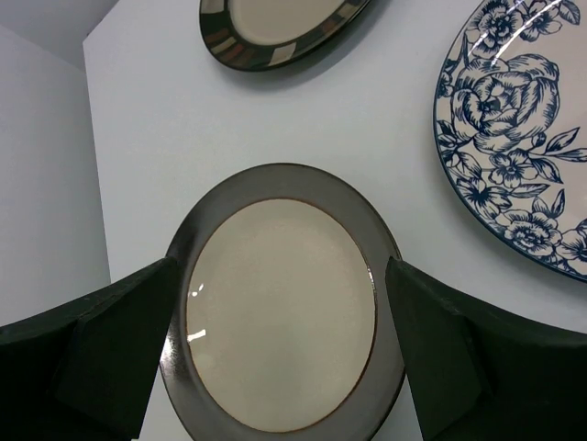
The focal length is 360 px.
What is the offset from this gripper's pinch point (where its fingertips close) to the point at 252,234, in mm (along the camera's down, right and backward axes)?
(-7, -32, -163)

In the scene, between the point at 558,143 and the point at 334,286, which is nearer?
the point at 558,143

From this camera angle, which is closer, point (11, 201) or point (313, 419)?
point (313, 419)

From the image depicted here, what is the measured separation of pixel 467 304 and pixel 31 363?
0.320 feet

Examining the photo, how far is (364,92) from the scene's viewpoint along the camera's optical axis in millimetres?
283

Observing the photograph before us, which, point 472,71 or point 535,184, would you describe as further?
point 472,71

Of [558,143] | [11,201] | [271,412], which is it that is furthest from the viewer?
[11,201]

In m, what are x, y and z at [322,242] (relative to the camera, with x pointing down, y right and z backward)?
(0.016, 0.020, -0.279)

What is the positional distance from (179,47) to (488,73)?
340mm

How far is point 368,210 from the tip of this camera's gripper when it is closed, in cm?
10.7

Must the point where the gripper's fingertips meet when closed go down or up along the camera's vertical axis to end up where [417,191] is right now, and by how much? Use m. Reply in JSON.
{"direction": "up", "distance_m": 0.039}

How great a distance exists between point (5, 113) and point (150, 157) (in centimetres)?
26.3

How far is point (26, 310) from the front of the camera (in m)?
0.403

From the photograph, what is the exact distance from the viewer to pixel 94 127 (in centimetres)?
48.9

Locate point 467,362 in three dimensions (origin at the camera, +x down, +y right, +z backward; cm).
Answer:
(3.1, 3.8, -7.9)

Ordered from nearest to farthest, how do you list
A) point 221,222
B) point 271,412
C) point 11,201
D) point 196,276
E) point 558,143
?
point 558,143 < point 271,412 < point 221,222 < point 196,276 < point 11,201

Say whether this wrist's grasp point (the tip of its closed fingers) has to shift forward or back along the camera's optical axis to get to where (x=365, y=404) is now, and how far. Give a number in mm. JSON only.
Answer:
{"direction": "forward", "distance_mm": 67}

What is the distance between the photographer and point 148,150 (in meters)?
0.415

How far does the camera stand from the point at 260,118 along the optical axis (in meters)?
0.335

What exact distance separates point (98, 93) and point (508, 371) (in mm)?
578

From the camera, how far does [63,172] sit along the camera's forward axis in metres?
0.523

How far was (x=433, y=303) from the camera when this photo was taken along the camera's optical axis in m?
0.098

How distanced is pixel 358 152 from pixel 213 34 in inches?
8.30

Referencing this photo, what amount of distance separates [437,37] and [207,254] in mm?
261

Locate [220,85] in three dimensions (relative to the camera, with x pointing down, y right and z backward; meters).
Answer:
(-0.140, -0.079, -0.371)

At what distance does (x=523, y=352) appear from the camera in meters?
0.059

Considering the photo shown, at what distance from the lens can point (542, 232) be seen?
19.8 cm
